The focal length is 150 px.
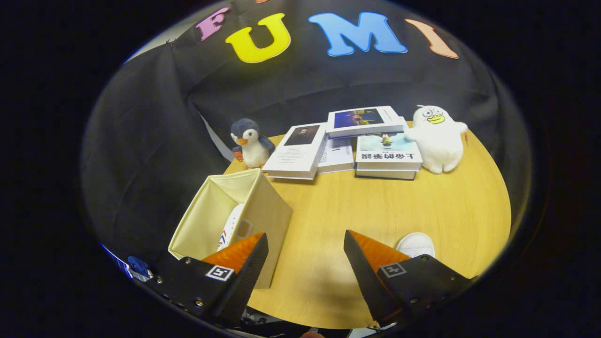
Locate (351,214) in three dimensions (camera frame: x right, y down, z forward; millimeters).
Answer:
(109, 106, 340)

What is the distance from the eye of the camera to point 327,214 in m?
0.362

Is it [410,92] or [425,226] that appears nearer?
[425,226]

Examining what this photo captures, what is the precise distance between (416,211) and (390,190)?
0.094 metres

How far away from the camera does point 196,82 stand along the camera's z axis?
23.00 inches

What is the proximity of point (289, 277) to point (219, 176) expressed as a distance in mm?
325

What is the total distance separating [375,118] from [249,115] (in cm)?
67.6

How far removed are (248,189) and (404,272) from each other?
35.2 cm

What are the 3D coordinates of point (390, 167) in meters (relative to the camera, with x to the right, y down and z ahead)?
(0.212, -0.021, 0.340)

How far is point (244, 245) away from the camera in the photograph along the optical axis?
111 mm

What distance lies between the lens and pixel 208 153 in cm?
90.5

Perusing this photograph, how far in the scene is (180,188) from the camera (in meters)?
0.731

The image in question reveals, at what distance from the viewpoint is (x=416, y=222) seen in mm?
260

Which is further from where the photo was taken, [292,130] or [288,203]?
[292,130]

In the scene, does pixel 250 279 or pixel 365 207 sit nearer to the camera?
pixel 250 279

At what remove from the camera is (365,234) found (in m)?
0.292

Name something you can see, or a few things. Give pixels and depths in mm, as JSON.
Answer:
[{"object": "box", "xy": [263, 206], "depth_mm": 284}]

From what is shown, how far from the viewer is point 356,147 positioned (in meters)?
0.467
